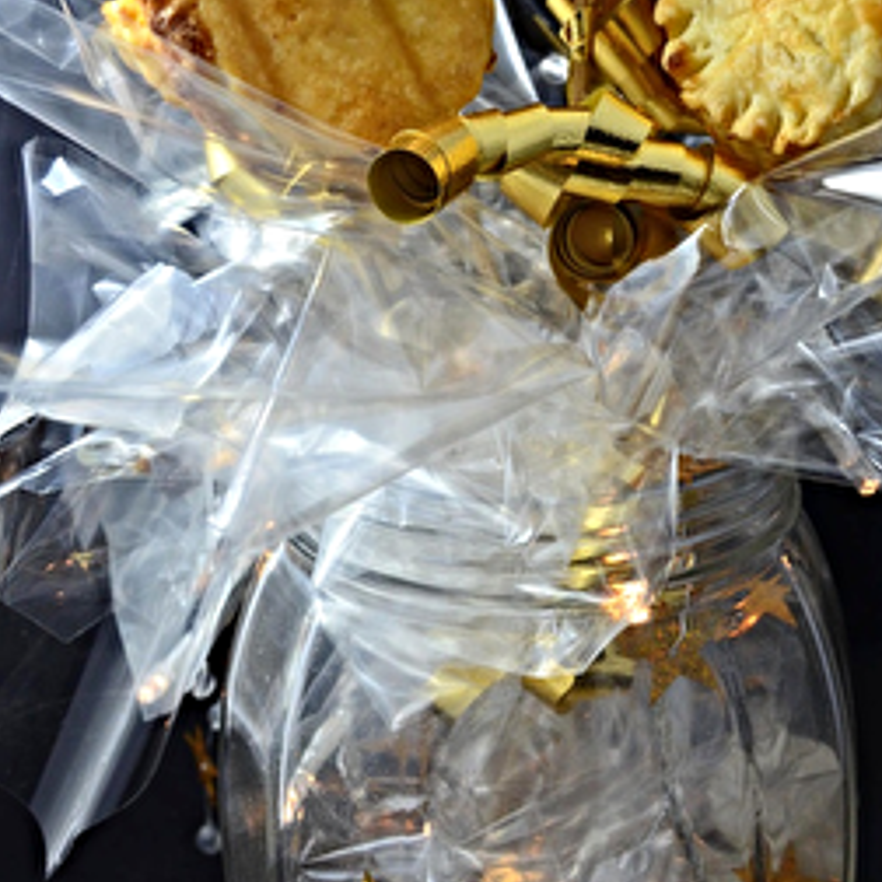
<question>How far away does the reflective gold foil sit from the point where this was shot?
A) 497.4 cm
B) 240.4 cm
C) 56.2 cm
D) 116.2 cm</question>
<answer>C) 56.2 cm</answer>
